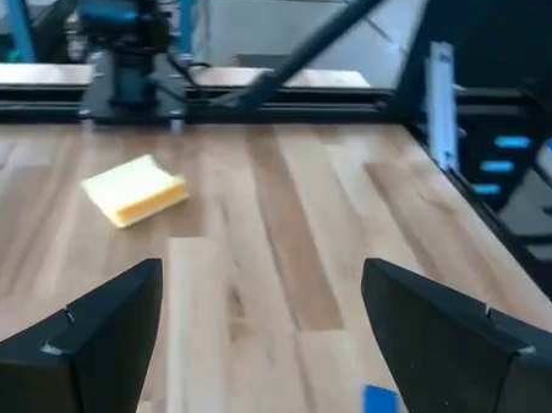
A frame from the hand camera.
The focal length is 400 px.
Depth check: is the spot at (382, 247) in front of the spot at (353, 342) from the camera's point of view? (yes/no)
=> no
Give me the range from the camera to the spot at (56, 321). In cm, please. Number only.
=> 6
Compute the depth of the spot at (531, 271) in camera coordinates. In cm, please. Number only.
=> 38
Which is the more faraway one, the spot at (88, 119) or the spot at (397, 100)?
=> spot at (397, 100)
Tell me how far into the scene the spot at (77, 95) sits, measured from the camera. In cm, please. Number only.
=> 50
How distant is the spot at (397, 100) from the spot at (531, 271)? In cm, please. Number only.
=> 28
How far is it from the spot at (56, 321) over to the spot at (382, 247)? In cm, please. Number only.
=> 35
